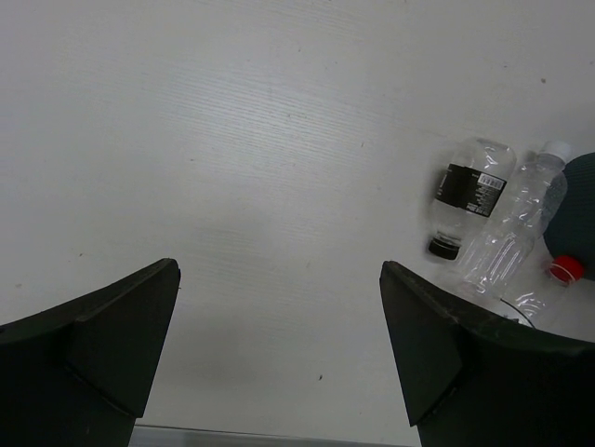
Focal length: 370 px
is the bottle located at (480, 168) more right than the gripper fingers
yes
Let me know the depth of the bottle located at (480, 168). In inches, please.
15 inches
